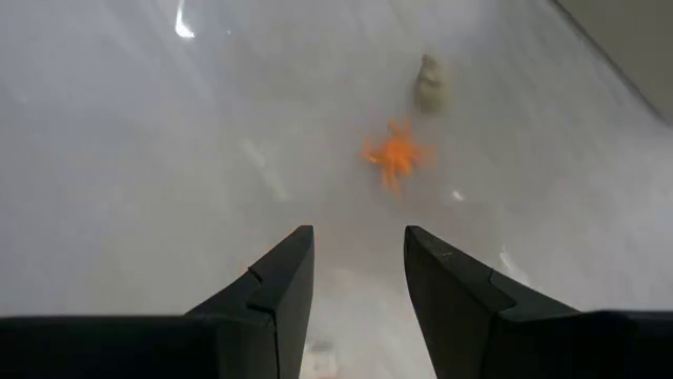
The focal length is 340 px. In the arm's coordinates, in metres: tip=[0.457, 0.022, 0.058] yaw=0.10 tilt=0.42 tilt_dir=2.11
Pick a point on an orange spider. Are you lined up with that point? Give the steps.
Orange spider: pixel (394, 157)
Going straight down, the gripper lands at: (378, 228)
Offset right in the image ≈ 0.008 m
Offset up in the image ≈ 0.033 m
Image right, in the arm's axes = (cos(yaw), sin(yaw)) = (cos(0.10), sin(0.10)) = (0.995, 0.100)
Image up, in the arm's axes = (-sin(yaw), cos(yaw)) = (-0.100, 0.995)
Move = offset right * image right + offset up * image up = 0.008 * (0.995, 0.100) + 0.033 * (-0.100, 0.995) = (0.005, 0.034) m
New position = tip + move = (0.457, 0.022) + (0.005, 0.034) = (0.462, 0.056) m
Distance to move = sqrt(0.005^2 + 0.034^2) = 0.034 m
Lined up (within 0.02 m)? 0.034 >= 0.02, so no
